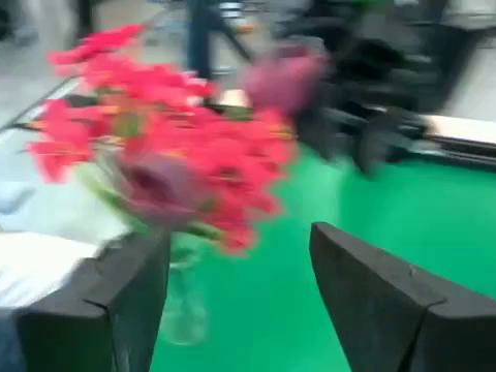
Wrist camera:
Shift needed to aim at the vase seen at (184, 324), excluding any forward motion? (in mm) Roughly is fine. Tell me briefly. Go 28 millimeters to the left and 211 millimeters down.
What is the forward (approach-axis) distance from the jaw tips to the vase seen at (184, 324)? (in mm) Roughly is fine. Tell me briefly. It's 189 millimeters.
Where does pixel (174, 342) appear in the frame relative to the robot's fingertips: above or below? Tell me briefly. Pixel (174, 342) appears below the robot's fingertips in the frame.
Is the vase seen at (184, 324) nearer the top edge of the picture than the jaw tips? No.
